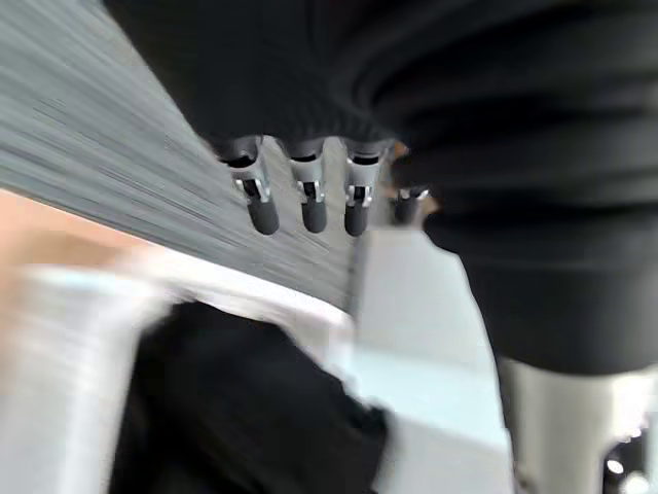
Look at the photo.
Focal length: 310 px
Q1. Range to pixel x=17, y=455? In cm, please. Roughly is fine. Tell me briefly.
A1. The depth is 19 cm.

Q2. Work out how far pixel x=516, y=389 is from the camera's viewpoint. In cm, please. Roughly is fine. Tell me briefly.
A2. Depth: 10 cm.

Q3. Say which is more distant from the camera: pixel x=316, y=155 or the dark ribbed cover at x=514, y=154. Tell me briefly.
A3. That would be pixel x=316, y=155.

